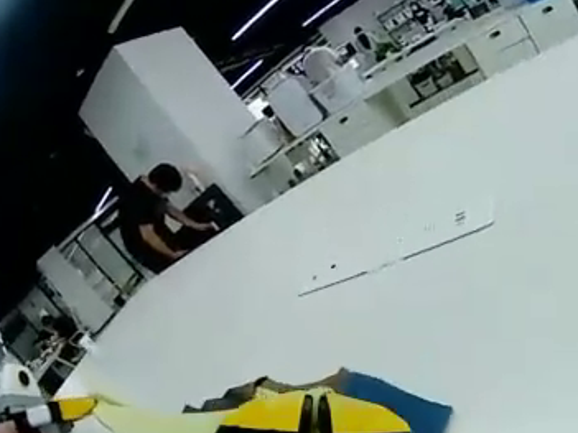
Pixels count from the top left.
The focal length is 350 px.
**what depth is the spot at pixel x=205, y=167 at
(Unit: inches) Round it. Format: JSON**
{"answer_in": 110}

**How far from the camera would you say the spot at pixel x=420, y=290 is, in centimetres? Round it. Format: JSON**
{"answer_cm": 33}

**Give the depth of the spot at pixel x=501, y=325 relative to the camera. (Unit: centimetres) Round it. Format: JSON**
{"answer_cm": 22}

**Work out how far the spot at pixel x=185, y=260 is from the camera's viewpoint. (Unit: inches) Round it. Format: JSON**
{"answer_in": 59}

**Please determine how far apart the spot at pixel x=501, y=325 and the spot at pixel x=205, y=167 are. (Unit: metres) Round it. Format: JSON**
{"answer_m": 2.75}

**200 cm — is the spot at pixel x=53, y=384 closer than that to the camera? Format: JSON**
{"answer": false}

